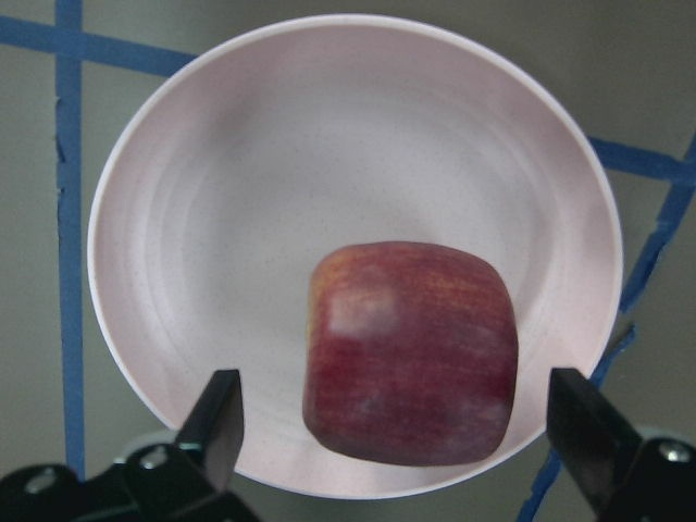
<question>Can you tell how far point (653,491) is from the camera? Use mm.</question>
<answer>Approximately 87 mm</answer>
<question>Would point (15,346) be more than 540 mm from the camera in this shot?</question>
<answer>Nope</answer>
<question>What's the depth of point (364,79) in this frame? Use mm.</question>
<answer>Approximately 173 mm</answer>
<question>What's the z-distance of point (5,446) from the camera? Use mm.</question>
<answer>Approximately 257 mm</answer>
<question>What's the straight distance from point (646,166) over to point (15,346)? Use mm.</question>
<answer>Approximately 280 mm</answer>
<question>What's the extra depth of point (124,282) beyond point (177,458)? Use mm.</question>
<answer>Approximately 99 mm</answer>
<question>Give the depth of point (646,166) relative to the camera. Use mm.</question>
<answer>Approximately 192 mm</answer>
